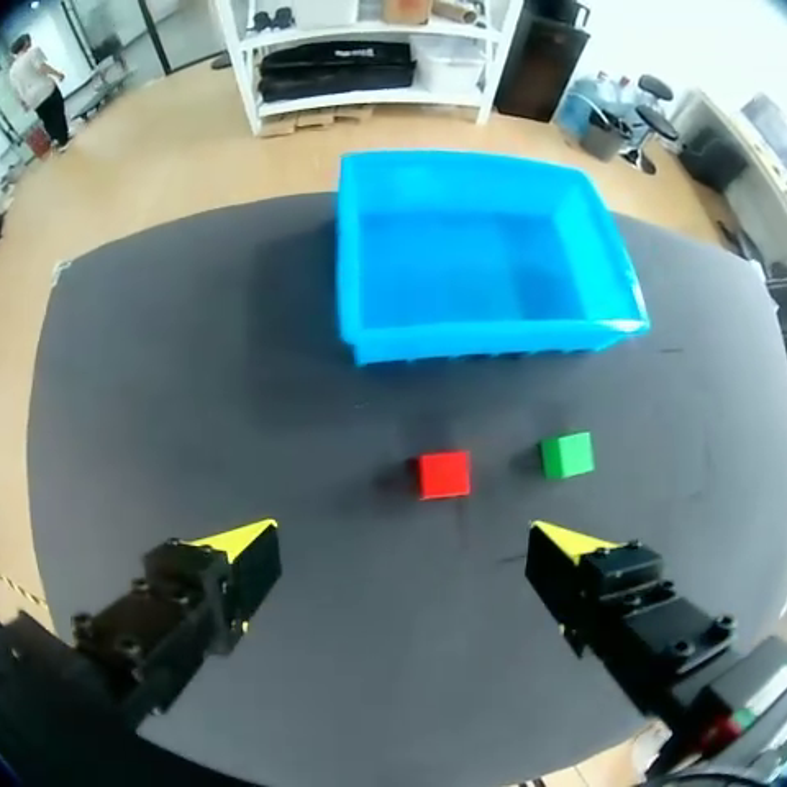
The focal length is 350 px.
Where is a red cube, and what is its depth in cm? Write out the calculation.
Location: (443, 471)
Edge pixels: (418, 477), (469, 473)
Size in pixels = √((469 − 418)² + (477 − 473)²) = 51 px
Actual size ≈ 3.4 cm
Distance from the camera = focal length × actual size ÷ size in pixels = 350 × 3.4 ÷ 51 = 23.3 cm
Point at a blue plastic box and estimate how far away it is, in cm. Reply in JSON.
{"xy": [473, 253], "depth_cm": 28.6}
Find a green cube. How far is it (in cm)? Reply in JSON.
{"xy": [568, 454], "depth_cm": 23.1}
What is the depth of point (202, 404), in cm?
25.0
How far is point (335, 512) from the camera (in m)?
0.241
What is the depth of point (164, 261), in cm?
27.5
